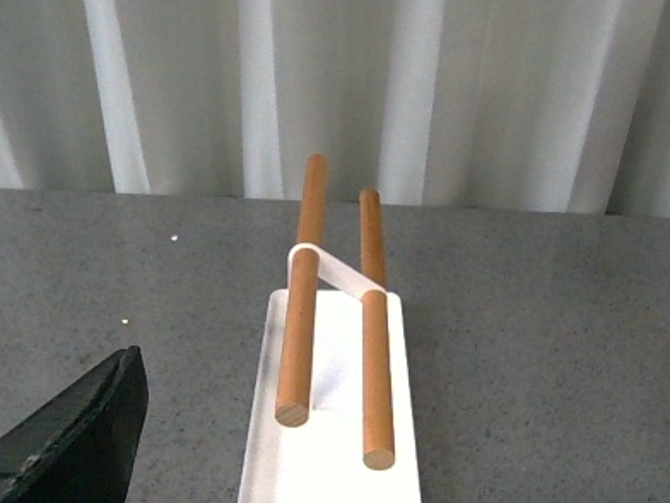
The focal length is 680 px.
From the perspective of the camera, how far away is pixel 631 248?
66.5cm

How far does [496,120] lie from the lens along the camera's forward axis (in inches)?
27.20

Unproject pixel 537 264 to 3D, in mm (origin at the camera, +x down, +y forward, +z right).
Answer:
(12, 636, 191)

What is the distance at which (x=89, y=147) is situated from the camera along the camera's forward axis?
2.469ft

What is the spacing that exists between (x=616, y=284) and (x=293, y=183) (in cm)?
33.4

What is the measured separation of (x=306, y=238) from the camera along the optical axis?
39.5 centimetres

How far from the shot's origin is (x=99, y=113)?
0.713 m

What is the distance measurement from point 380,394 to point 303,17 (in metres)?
0.410

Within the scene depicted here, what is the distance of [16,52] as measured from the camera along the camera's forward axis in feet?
2.194

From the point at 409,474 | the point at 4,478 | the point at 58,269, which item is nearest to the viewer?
the point at 4,478

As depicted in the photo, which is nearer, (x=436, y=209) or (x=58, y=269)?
(x=58, y=269)

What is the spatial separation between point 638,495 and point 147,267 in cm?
42.6

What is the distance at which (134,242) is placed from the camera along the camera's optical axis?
2.129 ft

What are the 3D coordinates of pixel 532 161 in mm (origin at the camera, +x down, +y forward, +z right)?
(-95, 715, 210)

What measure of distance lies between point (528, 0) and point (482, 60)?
0.221ft

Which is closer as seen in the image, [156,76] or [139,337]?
[139,337]

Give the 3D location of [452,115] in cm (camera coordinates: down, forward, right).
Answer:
(-13.4, 66.7, 11.6)

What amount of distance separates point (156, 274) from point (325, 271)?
10.43 inches

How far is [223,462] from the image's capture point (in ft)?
1.409

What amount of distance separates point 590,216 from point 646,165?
0.275ft

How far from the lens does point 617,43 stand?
1.976 feet

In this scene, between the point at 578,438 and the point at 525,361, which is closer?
the point at 578,438

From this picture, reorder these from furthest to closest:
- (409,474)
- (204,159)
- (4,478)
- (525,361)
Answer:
(204,159), (525,361), (409,474), (4,478)
